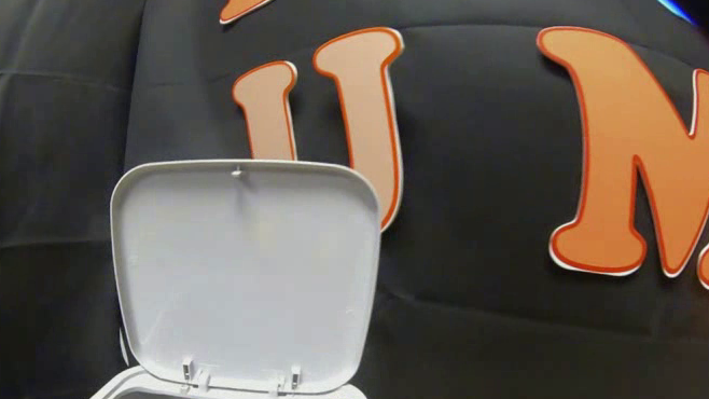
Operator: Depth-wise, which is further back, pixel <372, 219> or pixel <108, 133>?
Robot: Pixel <108, 133>
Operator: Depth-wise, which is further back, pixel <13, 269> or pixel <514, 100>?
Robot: Pixel <13, 269>
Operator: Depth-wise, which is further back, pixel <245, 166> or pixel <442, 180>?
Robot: Pixel <442, 180>
